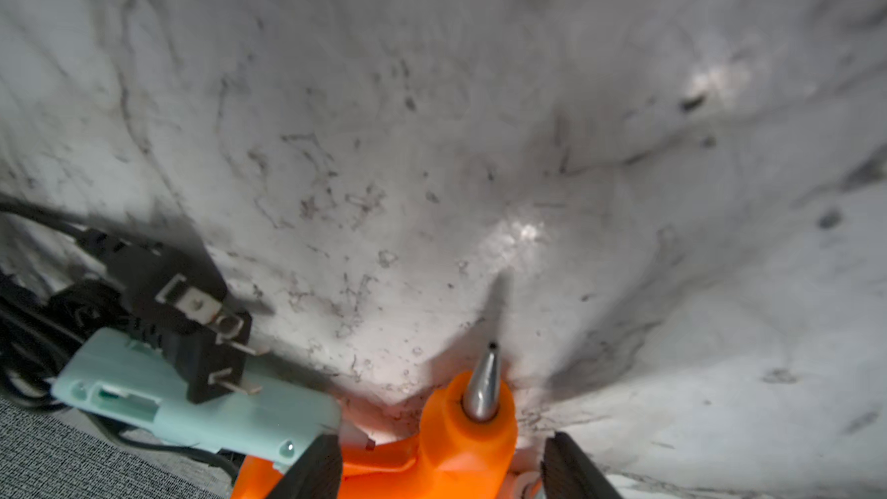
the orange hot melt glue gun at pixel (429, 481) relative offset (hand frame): 0.5 cm left / 1.5 cm down / 0.3 cm forward.
